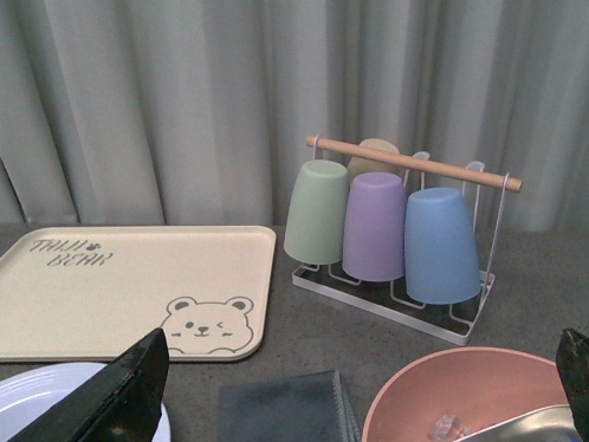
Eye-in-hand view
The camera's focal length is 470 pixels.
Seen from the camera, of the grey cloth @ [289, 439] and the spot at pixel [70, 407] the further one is the grey cloth @ [289, 439].
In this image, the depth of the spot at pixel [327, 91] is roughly 0.654 metres.
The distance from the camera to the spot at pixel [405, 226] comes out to 0.490 metres.
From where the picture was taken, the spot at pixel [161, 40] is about 0.633 metres away.
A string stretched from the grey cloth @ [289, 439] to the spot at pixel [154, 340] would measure 0.352 metres.
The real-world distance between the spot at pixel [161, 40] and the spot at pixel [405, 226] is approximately 0.405 metres.
